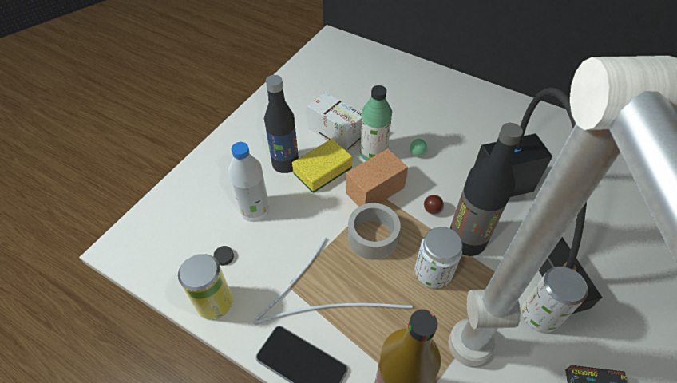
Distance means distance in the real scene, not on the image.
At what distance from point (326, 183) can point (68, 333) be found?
1114 mm

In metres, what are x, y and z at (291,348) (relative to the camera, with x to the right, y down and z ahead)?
(-0.078, 0.262, 0.785)

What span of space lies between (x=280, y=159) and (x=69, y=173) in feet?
4.50

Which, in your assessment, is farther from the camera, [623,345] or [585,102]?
[623,345]

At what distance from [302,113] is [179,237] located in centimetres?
41.7

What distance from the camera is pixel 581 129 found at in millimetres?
386

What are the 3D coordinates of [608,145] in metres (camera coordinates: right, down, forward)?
(0.216, -0.037, 0.376)

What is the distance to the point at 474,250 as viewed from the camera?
2.897 ft

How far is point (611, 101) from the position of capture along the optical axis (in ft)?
1.10

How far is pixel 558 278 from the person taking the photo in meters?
0.74

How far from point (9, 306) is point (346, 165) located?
4.409ft

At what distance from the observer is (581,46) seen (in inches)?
40.19

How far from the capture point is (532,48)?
1082 millimetres

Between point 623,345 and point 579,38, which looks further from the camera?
point 579,38

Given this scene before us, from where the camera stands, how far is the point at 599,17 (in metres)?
0.96

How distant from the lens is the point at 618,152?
385mm

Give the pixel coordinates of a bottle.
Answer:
[411, 352]

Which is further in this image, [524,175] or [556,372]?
[524,175]

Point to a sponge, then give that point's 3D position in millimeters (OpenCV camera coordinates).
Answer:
[322, 165], at (-34, -54, 988)
